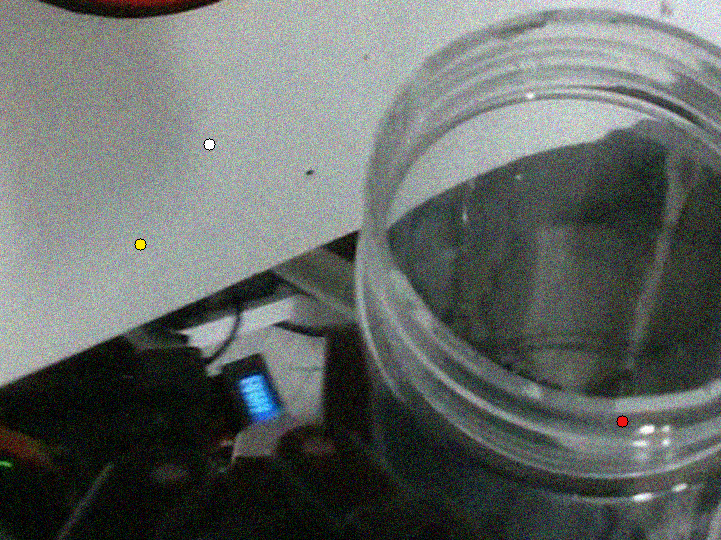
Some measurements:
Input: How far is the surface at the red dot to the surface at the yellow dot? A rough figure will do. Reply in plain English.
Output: Measured point to point, the surface at the red dot and the surface at the yellow dot are 261 mm apart.
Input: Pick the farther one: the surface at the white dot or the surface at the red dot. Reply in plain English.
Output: Out of the surface at the white dot and the surface at the red dot, the one further from the camera is the surface at the white dot.
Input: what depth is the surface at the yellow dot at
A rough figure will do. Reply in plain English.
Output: Looking through the camera, the surface at the yellow dot is about 385 mm away.
